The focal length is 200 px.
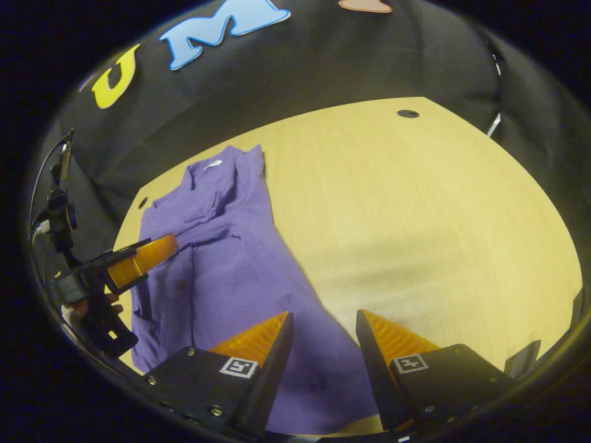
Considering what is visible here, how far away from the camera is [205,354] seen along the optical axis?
0.068 meters

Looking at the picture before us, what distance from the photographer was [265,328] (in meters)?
0.115

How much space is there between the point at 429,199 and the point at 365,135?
214 mm

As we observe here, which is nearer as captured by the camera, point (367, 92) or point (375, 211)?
point (375, 211)

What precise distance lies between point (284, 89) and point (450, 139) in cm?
43.7

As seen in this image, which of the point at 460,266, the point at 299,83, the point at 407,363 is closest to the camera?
the point at 407,363

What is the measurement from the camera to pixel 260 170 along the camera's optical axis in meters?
0.343

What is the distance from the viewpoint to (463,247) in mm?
169

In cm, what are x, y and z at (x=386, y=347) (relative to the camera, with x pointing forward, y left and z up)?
(7.7, -4.6, -7.7)

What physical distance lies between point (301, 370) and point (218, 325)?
12.2 cm

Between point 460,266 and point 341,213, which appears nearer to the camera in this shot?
point 460,266

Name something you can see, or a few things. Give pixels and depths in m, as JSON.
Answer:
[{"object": "garment", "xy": [234, 258], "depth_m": 0.254}]

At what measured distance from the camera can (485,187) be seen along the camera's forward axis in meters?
0.196

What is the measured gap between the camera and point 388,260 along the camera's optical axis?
0.198 meters

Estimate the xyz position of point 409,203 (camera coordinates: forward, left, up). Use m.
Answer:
(0.229, -0.149, 0.028)

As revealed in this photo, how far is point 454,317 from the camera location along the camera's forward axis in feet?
0.426

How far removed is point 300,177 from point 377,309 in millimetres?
254

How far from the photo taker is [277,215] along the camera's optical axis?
291 mm
